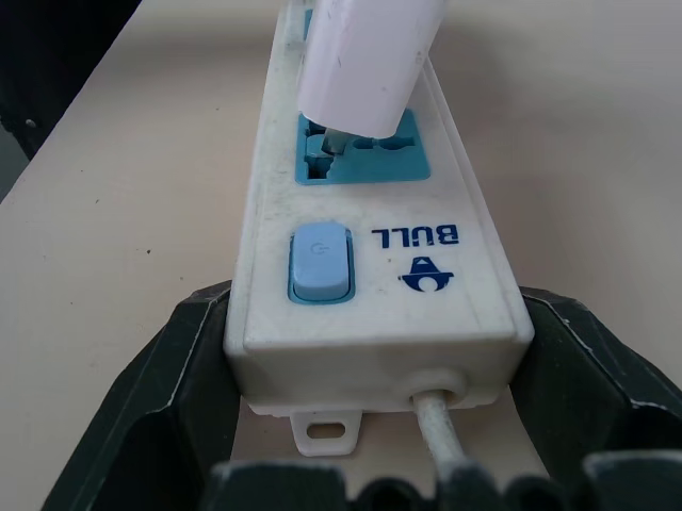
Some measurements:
| width across the blue switch at (321, 277) | 11 mm |
| the blue switch at (321, 277) distance from viewpoint | 75 mm |
